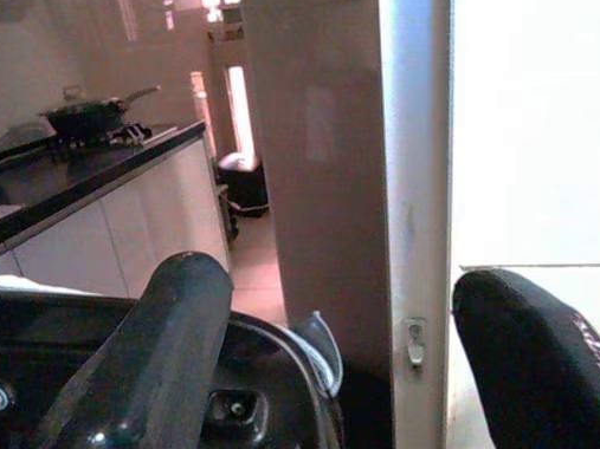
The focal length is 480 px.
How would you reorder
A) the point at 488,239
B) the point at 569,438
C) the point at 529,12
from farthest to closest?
the point at 488,239
the point at 529,12
the point at 569,438

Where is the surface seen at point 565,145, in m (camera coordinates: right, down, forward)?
(0.174, -0.052, 0.317)

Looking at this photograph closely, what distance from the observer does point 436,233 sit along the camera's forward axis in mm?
348

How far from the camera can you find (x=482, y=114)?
0.314 meters

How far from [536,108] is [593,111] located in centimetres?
3.5

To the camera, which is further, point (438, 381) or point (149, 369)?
point (438, 381)

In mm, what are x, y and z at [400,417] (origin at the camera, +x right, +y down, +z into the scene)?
(90, 173, 424)

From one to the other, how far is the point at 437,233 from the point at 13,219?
2.628 feet

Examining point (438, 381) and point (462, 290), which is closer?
point (462, 290)

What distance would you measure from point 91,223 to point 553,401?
107.3 centimetres

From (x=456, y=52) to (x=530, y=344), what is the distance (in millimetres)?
261

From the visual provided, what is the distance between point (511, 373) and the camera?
0.260 feet

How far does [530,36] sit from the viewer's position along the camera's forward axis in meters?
0.294

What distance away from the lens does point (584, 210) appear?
13.15 inches

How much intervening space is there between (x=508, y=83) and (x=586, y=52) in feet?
0.152

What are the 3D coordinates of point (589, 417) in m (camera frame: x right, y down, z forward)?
(0.037, 0.025, 0.060)

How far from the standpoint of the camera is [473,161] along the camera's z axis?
32.7 cm

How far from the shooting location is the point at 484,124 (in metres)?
0.318

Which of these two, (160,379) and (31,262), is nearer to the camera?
(160,379)

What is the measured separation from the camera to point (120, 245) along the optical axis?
43.95 inches

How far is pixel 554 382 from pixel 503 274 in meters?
0.030

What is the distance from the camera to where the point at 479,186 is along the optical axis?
0.335m

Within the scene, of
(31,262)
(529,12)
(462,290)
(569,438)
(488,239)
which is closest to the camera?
(569,438)
